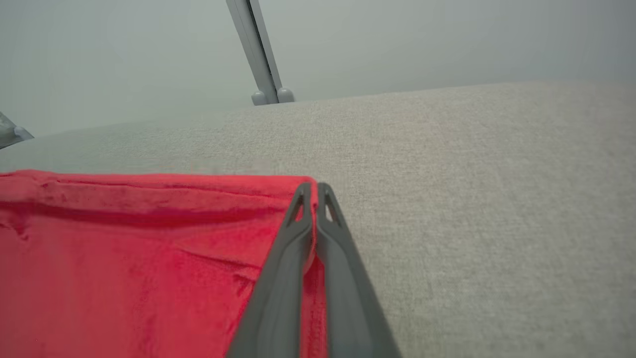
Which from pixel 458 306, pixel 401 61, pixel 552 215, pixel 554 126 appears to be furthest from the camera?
pixel 401 61

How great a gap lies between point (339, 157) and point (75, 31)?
2.511ft

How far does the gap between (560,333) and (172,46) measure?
28.97 inches

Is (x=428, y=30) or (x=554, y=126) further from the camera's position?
(x=428, y=30)

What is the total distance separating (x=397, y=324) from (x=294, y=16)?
543 millimetres

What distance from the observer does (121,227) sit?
17.2 centimetres

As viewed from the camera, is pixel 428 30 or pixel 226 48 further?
pixel 226 48

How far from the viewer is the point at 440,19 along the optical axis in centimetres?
45.0

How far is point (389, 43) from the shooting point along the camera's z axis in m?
0.493

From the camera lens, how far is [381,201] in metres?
0.166

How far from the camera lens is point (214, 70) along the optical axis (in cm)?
58.5

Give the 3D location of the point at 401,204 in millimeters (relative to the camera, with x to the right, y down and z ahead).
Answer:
(56, 19, 162)

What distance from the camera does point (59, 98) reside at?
0.708 metres

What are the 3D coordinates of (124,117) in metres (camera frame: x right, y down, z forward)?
(-0.588, -0.177, 0.727)

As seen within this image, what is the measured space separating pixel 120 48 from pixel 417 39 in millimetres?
684

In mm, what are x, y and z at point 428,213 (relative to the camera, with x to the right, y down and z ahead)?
(71, 24, 155)

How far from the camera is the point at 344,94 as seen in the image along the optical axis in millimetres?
589

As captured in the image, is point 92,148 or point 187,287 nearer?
point 187,287

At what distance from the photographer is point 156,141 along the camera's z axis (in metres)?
0.286

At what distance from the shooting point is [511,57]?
478 mm

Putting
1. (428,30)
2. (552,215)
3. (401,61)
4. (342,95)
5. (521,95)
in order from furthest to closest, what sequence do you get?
1. (342,95)
2. (401,61)
3. (428,30)
4. (521,95)
5. (552,215)

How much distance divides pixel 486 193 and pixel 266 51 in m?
0.527

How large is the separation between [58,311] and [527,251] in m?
0.279
